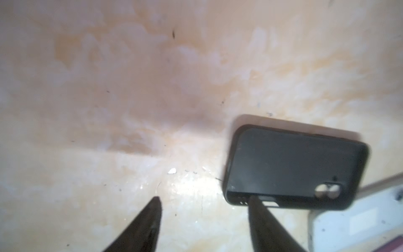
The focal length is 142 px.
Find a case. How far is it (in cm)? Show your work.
Location: (294, 166)
Edges: (292, 208), (298, 131)
Apparent size = sqrt((298 - 292)^2 + (208 - 131)^2) = 77 px
True size ≈ 7.8 cm
Distance from the camera = focal length * true size / apparent size = 142 * 7.8 / 77 = 14.4 cm
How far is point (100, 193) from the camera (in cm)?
11.8
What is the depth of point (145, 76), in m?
0.102
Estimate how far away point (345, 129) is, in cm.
14.4
